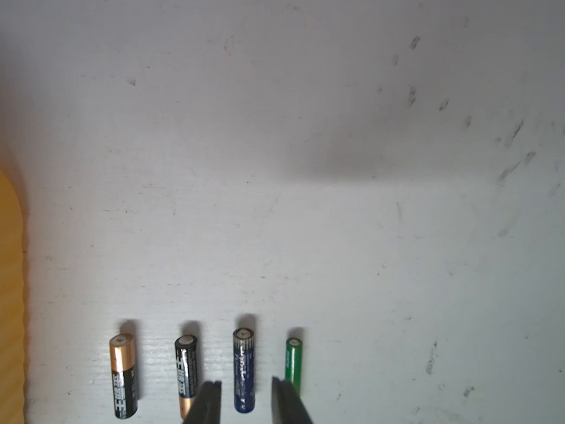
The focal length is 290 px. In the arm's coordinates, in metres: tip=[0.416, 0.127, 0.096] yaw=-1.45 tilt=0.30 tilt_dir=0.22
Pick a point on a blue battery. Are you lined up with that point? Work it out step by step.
Blue battery: pixel (244, 335)
Spot straight below the gripper: (247, 294)
Error right in the image ≈ -0.002 m
Error up in the image ≈ -0.021 m
Image right, in the arm's axes = (cos(yaw), sin(yaw)) = (cos(-1.45), sin(-1.45)) = (0.121, -0.993)
Image up, in the arm's axes = (-sin(yaw), cos(yaw)) = (0.993, 0.121)
Move = error right * image right + error up * image up = -0.002 * (0.121, -0.993) + (-0.021) * (0.993, 0.121) = (-0.021, -0.001) m
Target = tip + move = (0.416, 0.127) + (-0.021, -0.001) = (0.395, 0.126) m
Length of the move = sqrt((-0.021)^2 + (-0.001)^2) = 0.021 m
Lined up (within 0.02 m)? 0.021 >= 0.02, so no
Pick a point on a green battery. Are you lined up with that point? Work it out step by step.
Green battery: pixel (293, 344)
Spot straight below the gripper: (247, 294)
Error right in the image ≈ 0.028 m
Error up in the image ≈ -0.027 m
Image right, in the arm's axes = (cos(yaw), sin(yaw)) = (cos(-1.45), sin(-1.45)) = (0.121, -0.993)
Image up, in the arm's axes = (-sin(yaw), cos(yaw)) = (0.993, 0.121)
Move = error right * image right + error up * image up = 0.028 * (0.121, -0.993) + (-0.027) * (0.993, 0.121) = (-0.023, -0.031) m
Target = tip + move = (0.416, 0.127) + (-0.023, -0.031) = (0.393, 0.096) m
Length of the move = sqrt((-0.023)^2 + (-0.031)^2) = 0.039 m
Lined up (within 0.02 m)? 0.039 >= 0.02, so no
